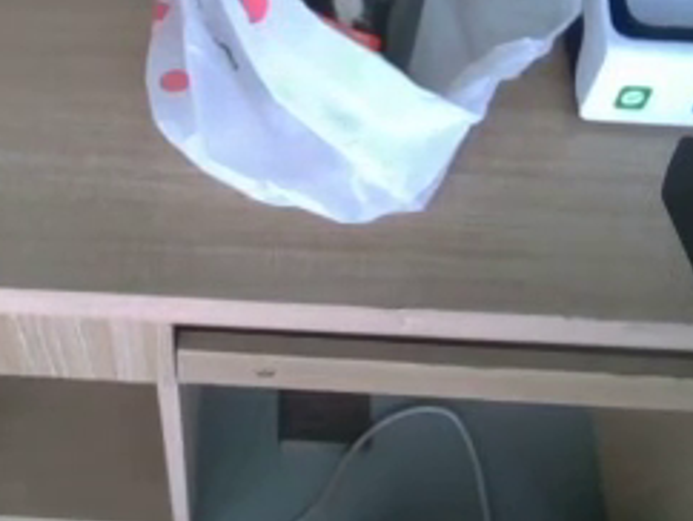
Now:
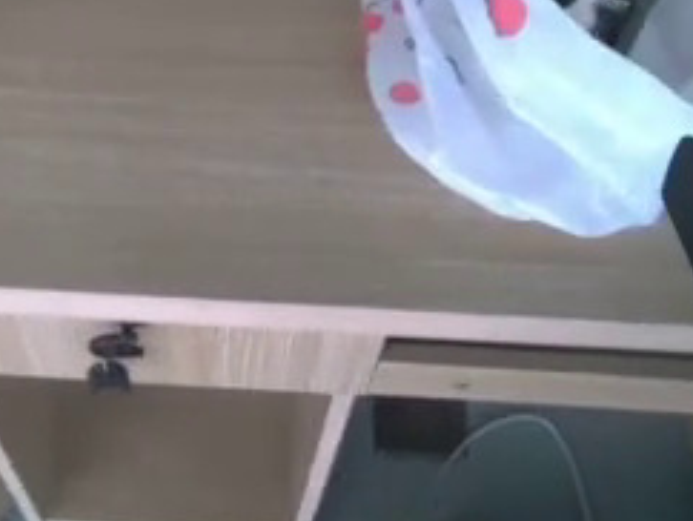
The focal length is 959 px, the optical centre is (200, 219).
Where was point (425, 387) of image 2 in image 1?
[233, 376]
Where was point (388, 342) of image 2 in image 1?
[175, 329]
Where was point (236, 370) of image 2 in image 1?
[40, 359]
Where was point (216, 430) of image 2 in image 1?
[108, 423]
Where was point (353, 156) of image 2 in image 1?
[136, 144]
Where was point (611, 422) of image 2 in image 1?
[515, 414]
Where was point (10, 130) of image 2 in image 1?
out of view
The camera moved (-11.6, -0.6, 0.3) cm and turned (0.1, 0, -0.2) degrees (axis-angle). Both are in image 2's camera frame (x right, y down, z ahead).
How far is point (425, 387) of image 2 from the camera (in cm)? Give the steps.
In image 1: (233, 376)
Lens distortion: small
Corrected for the turn = (233, 376) rotated by (-0.1, 0, 0.2) degrees = (232, 378)
Disparity in x = 232 - 425 = -193 px
Pixels from centre = 232 - 200 = 32 px
Depth = (focal length · move right - pixels from centre · move ahead) / disparity = (959 · (-11.6) - 32 · 0.3) / (-193) = (-11124.4 - 9.6) / (-193) = -11134 / (-193) = 57.7 cm
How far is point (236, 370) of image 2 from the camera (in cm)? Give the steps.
In image 1: (40, 359)
Lens distortion: small
Corrected for the turn = (40, 359) rotated by (-0.1, 0, 0.2) degrees = (39, 360)
Disparity in x = 39 - 236 = -197 px
Pixels from centre = 39 - 200 = -161 px
Depth = (focal length · move right - pixels from centre · move ahead) / disparity = (959 · (-11.6) - (-161) · 0.3) / (-197) = (-11124.4 - (-48.3)) / (-197) = -11076.1 / (-197) = 56.2 cm
